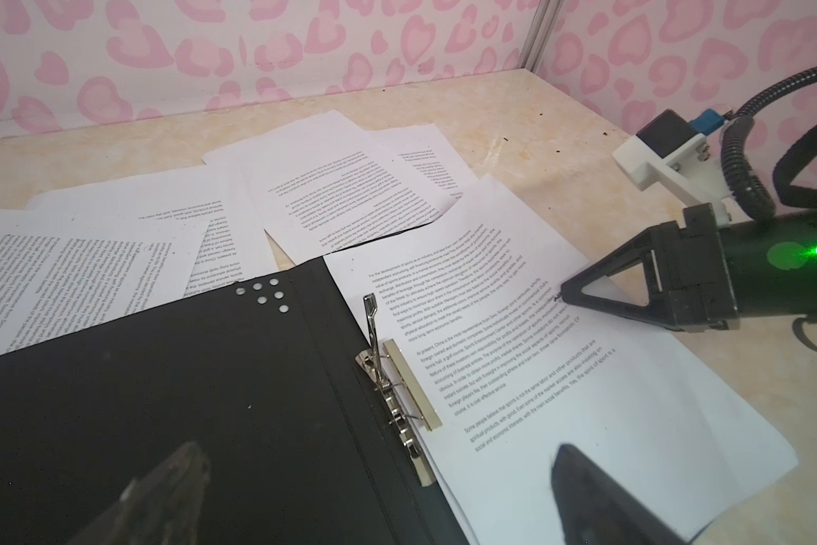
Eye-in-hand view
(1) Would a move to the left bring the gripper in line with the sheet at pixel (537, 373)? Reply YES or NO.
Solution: NO
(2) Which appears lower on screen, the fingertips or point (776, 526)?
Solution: Point (776, 526)
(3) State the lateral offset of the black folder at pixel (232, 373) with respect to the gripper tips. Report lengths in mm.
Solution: Left 106 millimetres
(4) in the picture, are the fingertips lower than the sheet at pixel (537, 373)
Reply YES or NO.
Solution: YES
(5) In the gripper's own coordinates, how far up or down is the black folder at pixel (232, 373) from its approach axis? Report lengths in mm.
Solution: Down 104 millimetres
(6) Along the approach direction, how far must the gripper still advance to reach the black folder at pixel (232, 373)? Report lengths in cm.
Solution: 14.5 centimetres
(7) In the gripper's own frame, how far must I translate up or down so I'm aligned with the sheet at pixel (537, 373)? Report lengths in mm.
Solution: Down 123 millimetres
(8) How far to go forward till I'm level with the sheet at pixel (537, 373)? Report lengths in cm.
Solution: 16.2 centimetres
